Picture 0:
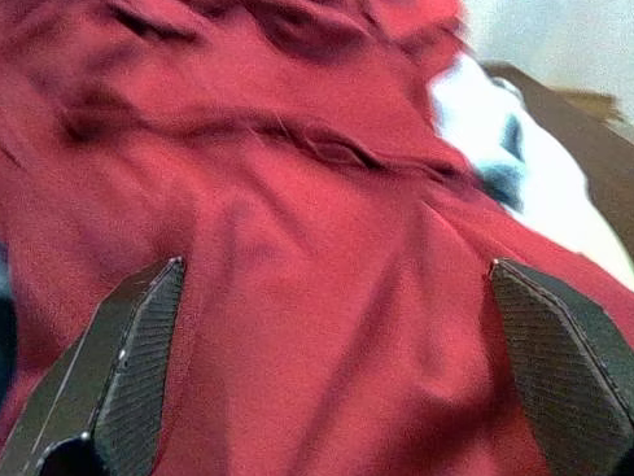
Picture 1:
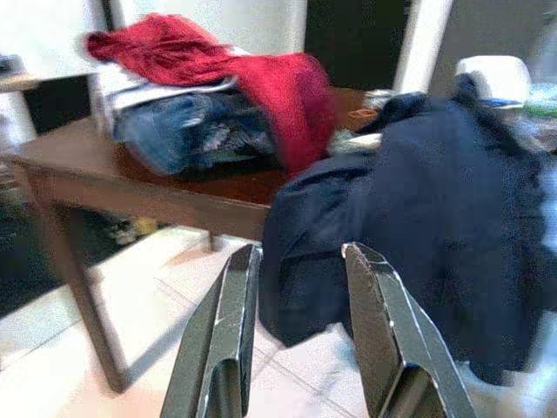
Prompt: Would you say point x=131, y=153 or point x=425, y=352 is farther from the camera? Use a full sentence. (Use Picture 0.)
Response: Seen from the camera, of point x=131, y=153 and point x=425, y=352 the further one is point x=131, y=153.

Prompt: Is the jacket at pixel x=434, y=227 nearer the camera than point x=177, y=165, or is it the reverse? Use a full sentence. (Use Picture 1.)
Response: Of the jacket at pixel x=434, y=227 and point x=177, y=165, the one in front from the camera's view is the jacket at pixel x=434, y=227.

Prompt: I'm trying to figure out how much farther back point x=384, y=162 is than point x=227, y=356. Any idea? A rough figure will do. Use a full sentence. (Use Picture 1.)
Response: The additional distance from the camera to point x=384, y=162, beyond point x=227, y=356, is 36 centimetres.

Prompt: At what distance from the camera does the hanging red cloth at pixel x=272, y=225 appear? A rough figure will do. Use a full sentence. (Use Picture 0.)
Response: The camera sees the hanging red cloth at pixel x=272, y=225 at a depth of 12 centimetres.

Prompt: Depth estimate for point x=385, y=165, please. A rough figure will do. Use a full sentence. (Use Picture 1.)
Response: The depth at point x=385, y=165 is 42 centimetres.

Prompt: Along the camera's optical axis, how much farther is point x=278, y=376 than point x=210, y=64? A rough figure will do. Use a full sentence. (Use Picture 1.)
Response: Point x=278, y=376 sits deeper in the scene than point x=210, y=64, by 51 centimetres.

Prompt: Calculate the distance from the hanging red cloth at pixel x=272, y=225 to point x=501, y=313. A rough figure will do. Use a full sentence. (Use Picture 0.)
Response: From the hanging red cloth at pixel x=272, y=225 to point x=501, y=313 it is 5 centimetres.

